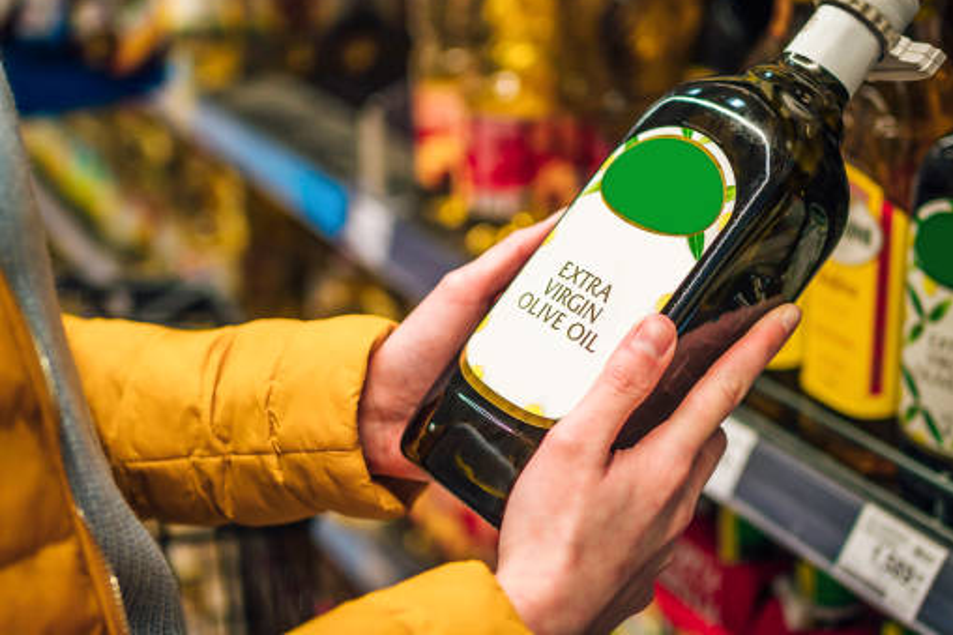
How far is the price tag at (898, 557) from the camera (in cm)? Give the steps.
Endpoints: (846, 538), (930, 589)
Real span ~ 7.4 cm
Span in the image = sqrt((930 - 846)**2 + (589 - 538)**2) = 98 px
Focal length ~ 1220 px
Depth = focal length * real span / span in the image = 1220 * 7.4 / 98 = 92.1 cm
